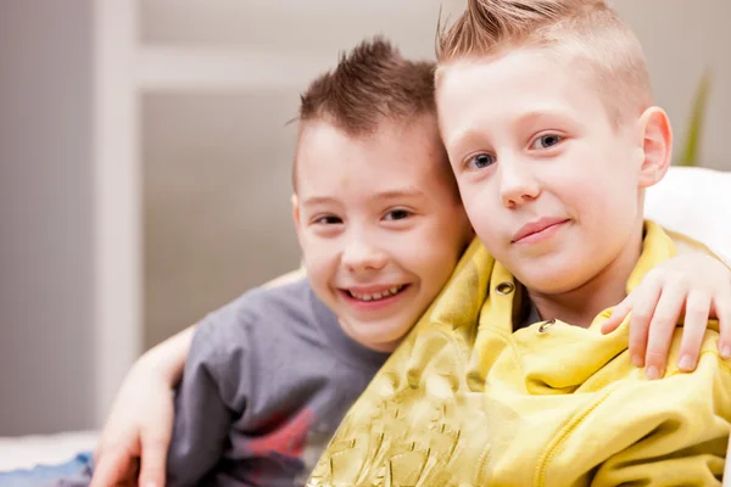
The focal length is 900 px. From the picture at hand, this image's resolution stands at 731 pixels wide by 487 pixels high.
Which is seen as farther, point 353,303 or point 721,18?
point 721,18

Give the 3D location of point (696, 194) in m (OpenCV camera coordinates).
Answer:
(0.40, -0.06, 1.10)

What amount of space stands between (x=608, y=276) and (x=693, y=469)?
25 centimetres

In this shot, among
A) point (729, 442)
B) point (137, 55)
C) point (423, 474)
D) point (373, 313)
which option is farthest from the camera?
point (137, 55)

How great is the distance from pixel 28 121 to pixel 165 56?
390 mm

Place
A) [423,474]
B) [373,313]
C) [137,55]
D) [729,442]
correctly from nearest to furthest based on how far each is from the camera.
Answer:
[729,442] → [423,474] → [373,313] → [137,55]

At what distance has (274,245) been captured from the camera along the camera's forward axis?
8.61 ft

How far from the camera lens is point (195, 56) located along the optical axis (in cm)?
244

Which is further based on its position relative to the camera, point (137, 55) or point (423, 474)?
point (137, 55)

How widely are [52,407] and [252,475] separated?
1494 mm

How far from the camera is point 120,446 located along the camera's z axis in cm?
112

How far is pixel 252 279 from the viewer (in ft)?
8.69

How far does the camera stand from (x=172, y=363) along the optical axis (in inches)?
47.6

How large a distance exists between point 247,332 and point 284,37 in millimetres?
1524

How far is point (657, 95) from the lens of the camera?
2549mm

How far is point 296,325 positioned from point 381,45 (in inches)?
14.9

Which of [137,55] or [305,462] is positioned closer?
[305,462]

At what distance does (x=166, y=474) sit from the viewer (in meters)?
1.15

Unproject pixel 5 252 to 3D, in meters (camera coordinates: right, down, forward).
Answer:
(-0.94, 0.02, 2.37)

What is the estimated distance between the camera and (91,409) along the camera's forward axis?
2477mm

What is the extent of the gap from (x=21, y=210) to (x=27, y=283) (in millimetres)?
194

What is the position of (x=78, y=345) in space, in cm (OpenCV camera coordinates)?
(-77, 27, 244)

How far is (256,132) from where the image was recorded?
101 inches
